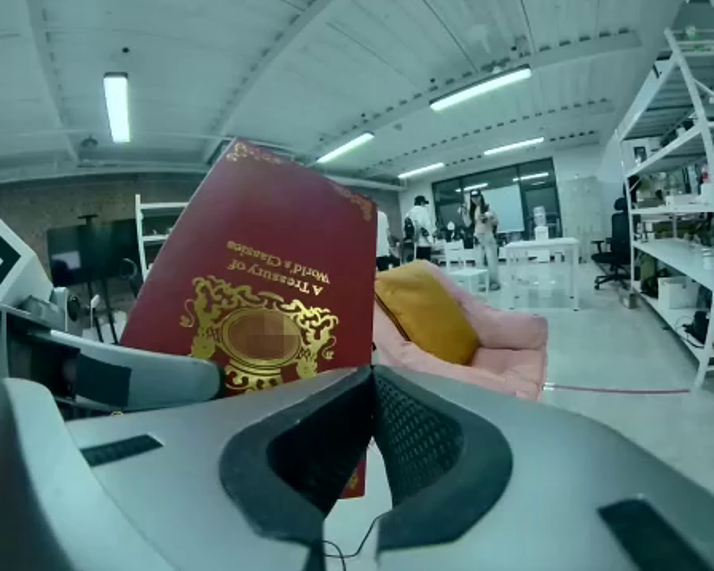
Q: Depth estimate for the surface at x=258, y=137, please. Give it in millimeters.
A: about 3106 millimeters
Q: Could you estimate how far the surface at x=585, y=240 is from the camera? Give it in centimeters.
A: about 365 centimeters
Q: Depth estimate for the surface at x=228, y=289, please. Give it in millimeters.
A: about 152 millimeters
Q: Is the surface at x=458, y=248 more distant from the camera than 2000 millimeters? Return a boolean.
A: true
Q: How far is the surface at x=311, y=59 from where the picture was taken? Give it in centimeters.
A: about 171 centimeters
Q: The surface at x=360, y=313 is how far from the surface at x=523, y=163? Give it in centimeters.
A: about 582 centimeters
